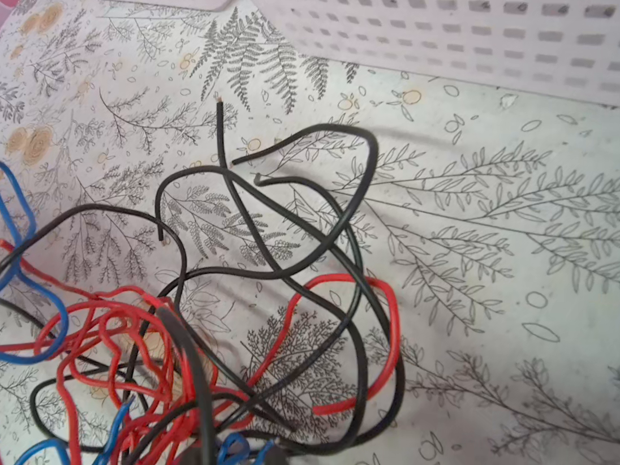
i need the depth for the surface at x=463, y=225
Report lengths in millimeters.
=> It's about 182 millimeters away.
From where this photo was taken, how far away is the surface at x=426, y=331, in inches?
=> 6.6 inches from the camera.
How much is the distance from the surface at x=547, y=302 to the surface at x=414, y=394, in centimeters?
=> Just about 5.8 centimeters.
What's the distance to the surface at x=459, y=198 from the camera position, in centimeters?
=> Approximately 18.7 centimeters.
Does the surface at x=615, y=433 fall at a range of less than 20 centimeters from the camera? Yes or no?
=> Yes.
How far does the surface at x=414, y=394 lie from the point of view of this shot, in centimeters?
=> Looks like 16.1 centimeters.
